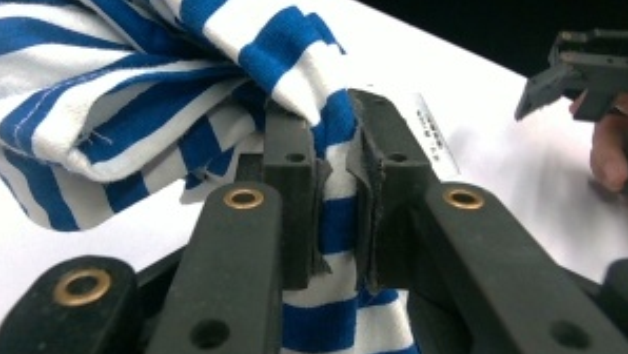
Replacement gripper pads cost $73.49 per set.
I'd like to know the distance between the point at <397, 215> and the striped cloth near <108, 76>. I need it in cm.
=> 7 cm
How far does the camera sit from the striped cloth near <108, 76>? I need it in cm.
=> 10 cm
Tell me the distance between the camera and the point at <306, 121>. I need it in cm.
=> 10 cm
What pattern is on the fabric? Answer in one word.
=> Stripes
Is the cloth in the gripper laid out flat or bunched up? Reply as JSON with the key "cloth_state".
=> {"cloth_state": "bunched up"}
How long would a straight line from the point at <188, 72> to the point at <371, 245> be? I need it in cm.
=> 6 cm
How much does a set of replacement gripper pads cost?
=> $73.49 per set
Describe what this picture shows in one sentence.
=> A dark gripper pinches a blue and white striped cloth over a white surface, with part of a hand and another dark gripper-like tool at the right.
